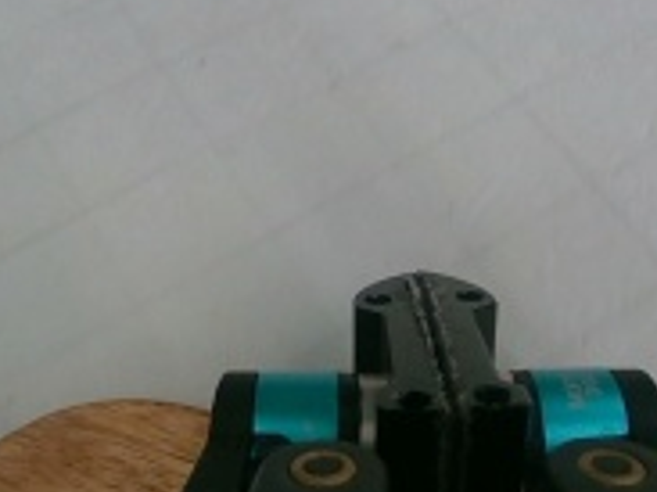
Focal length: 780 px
Prompt: Quick one: depth of the surface at 77,475 (inches)?
Response: 4.0 inches

Prompt: Of the surface at 389,450 and the surface at 37,105, is the latter farther from the camera? Return a boolean.
Response: true

Prompt: At what distance from the camera does the surface at 123,116 appear (inches)?
Response: 5.2 inches

Prompt: Less than 3.2 inches between the lens and the surface at 267,55? Return a boolean.
Response: false

Prompt: Which has more distance from the camera: the surface at 177,404 or the surface at 511,66?
Response: the surface at 511,66

Prompt: Between the surface at 389,450 and the surface at 511,66, how far is it (inches)?
Response: 3.3 inches

